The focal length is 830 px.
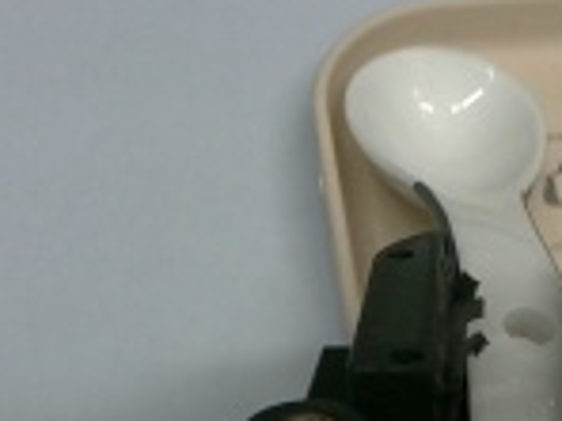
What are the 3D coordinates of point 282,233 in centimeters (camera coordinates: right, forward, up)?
(0.1, 17.9, -0.5)

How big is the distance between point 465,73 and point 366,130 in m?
0.029

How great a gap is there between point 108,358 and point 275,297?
0.033 m

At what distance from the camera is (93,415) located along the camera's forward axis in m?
0.156

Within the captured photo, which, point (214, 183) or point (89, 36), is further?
point (89, 36)

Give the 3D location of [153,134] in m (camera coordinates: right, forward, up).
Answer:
(-0.028, 0.199, 0.017)

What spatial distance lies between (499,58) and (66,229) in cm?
10.7

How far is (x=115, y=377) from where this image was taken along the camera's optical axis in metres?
0.161

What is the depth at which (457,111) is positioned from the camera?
0.591 ft

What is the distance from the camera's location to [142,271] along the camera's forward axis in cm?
17.5

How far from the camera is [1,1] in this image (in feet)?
0.761

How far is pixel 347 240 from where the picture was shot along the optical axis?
0.157 metres

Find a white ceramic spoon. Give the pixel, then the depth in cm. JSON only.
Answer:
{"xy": [506, 256], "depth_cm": 12.1}

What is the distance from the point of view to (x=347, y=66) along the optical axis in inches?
7.50

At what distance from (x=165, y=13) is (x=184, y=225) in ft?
0.229

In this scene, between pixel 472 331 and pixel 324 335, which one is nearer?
pixel 472 331

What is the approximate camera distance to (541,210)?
171 mm

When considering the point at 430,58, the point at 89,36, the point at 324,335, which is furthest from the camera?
the point at 89,36
